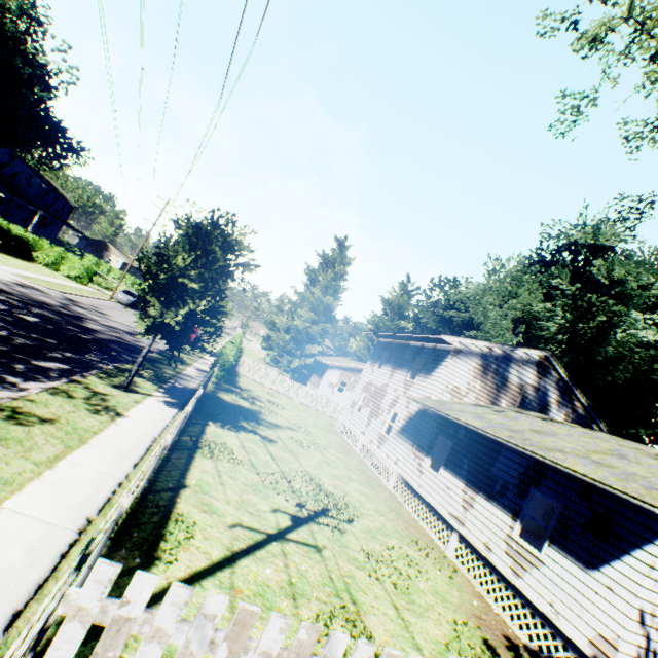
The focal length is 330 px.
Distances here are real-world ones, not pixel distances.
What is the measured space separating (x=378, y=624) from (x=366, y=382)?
18718mm

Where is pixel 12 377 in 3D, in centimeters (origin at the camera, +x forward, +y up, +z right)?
(868, -129, -834)

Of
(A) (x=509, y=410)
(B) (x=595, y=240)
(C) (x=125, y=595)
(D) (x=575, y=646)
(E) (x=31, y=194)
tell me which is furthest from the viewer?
(E) (x=31, y=194)

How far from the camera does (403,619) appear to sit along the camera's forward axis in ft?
23.0

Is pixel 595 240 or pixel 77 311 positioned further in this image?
pixel 595 240

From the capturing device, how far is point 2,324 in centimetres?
1199

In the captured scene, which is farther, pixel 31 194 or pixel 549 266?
pixel 31 194

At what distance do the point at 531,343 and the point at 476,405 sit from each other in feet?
70.1

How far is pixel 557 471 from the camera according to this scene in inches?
381

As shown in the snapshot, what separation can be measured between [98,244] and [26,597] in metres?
91.7

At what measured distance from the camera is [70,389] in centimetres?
943

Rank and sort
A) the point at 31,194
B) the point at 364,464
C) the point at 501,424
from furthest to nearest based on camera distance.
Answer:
the point at 31,194 → the point at 364,464 → the point at 501,424

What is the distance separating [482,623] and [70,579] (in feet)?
32.2

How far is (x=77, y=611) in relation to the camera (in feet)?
7.92

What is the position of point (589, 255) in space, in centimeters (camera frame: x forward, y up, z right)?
(3394, 758, 2688)

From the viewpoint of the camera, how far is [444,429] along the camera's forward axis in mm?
14859

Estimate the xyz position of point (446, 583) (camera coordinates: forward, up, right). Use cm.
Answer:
(962, -744, 344)

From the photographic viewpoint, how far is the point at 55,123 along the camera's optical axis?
6694cm

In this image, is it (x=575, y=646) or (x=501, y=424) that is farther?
(x=501, y=424)

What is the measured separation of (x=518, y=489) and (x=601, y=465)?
2.54 metres

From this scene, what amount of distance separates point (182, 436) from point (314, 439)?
932cm

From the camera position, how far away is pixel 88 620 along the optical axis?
2432mm

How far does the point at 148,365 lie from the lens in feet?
52.9
